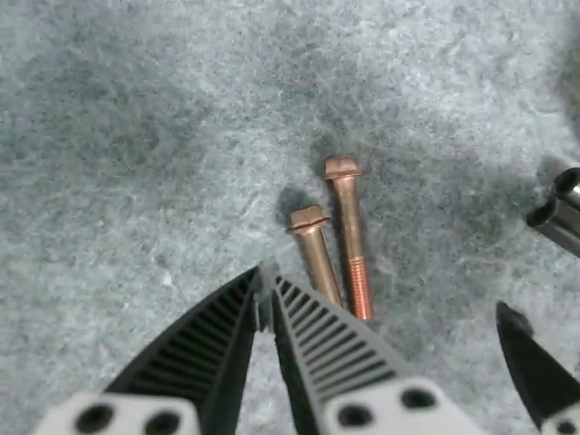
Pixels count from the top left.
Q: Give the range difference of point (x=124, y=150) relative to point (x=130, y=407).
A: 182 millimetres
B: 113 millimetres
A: B
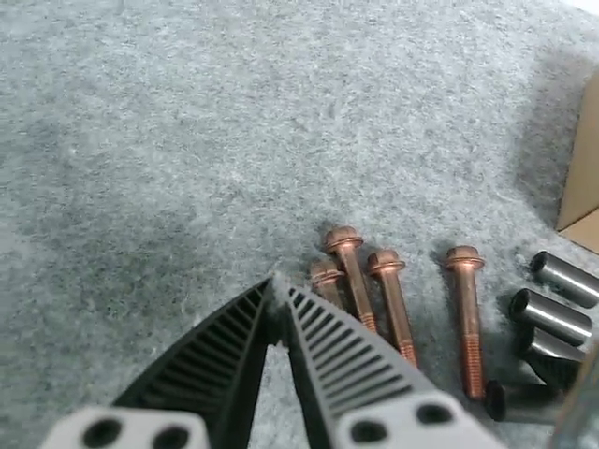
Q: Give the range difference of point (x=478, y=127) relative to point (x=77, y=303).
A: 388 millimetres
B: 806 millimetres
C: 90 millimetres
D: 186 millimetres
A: C
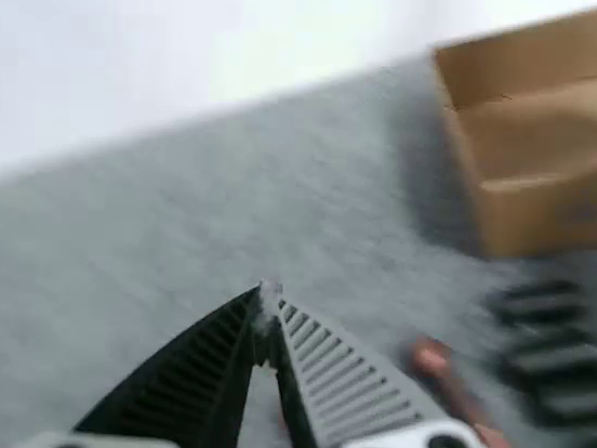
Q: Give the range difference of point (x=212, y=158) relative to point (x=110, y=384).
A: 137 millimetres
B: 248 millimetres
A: A
